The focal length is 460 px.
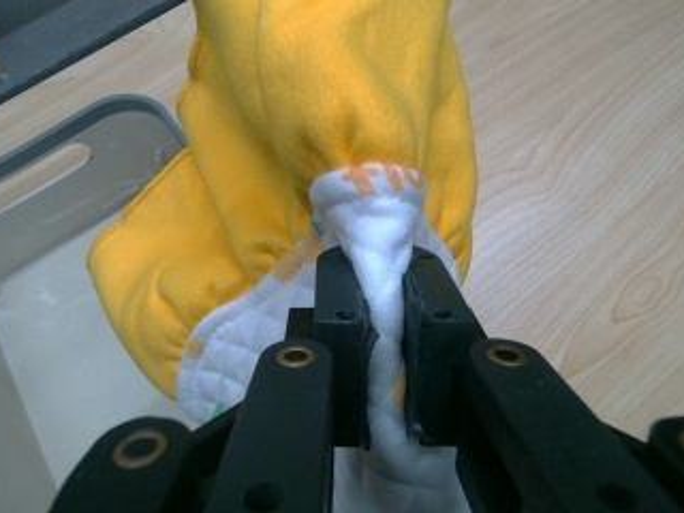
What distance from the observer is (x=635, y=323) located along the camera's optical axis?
307 mm

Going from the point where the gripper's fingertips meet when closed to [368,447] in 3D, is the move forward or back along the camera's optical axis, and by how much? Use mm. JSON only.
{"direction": "back", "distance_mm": 25}

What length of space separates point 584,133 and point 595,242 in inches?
3.75

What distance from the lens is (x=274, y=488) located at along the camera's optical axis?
0.160 ft

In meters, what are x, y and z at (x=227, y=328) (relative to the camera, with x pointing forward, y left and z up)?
(0.127, 0.032, -0.020)

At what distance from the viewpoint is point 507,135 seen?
37.0cm

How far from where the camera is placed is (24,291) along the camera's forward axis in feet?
1.07

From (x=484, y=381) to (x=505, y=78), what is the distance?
386 mm

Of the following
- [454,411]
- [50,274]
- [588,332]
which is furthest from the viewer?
[50,274]

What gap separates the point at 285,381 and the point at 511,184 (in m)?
0.33

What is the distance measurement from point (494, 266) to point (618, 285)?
82 millimetres

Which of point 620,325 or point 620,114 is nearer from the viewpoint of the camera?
point 620,325

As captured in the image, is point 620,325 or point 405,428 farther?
point 620,325

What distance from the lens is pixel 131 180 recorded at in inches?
13.21

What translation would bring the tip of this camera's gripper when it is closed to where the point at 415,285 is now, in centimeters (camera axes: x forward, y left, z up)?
(-2.4, -0.7, 0.1)

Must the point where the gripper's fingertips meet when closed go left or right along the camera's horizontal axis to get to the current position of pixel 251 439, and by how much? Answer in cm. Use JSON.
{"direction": "left", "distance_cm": 1.7}

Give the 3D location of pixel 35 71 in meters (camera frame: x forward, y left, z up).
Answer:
(1.199, 0.823, 0.496)

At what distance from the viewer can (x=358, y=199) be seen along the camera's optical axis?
0.300 ft

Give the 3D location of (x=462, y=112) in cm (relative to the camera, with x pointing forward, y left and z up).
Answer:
(14.6, -3.8, 4.5)

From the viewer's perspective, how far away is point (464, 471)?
0.08 meters

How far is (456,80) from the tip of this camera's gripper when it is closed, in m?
0.07

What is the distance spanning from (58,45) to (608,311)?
1.50m

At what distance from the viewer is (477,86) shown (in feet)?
1.28

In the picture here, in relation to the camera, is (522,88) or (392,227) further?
(522,88)

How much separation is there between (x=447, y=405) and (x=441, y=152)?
0.269ft

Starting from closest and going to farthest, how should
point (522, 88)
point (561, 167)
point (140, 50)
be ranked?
point (561, 167), point (522, 88), point (140, 50)

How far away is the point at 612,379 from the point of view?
0.29 meters
